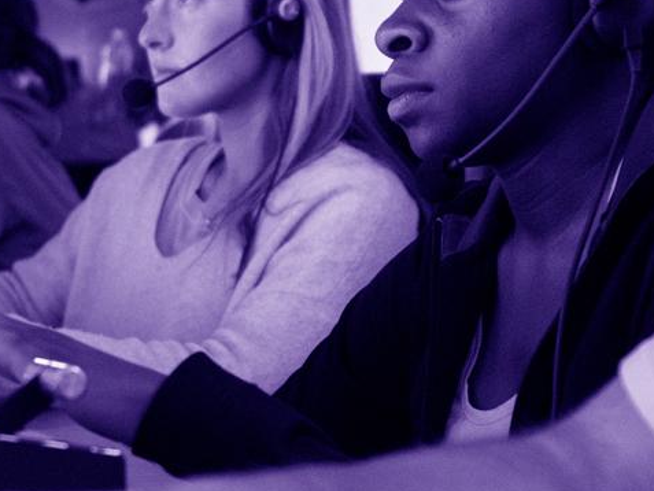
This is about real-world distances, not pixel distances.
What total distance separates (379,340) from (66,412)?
28cm

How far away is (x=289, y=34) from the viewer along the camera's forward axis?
196 cm

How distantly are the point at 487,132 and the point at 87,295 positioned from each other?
3.10ft

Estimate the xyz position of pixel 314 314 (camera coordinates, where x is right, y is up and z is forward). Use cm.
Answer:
(-1, -7, 166)

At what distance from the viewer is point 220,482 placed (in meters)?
0.60

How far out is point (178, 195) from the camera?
204 cm

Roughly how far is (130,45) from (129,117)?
13.7 inches

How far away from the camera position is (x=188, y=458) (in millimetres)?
1066

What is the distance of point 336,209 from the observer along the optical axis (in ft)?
5.72

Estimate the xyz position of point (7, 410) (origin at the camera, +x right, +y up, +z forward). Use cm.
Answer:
(-16, -8, 77)

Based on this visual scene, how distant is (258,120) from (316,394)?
70 centimetres

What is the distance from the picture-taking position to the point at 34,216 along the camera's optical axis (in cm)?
288

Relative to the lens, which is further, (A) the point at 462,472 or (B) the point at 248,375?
(B) the point at 248,375

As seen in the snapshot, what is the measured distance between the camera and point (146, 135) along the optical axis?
589cm

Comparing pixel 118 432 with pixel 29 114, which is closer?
pixel 118 432

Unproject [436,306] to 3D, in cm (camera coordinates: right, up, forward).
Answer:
(9, -5, 125)

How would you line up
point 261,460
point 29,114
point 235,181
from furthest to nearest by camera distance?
point 29,114, point 235,181, point 261,460

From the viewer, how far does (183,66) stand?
199cm

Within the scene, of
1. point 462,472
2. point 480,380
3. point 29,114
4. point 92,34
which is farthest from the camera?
point 92,34

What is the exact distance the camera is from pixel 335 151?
1871 millimetres

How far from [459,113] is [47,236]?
1743mm

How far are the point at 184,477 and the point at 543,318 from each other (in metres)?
0.32
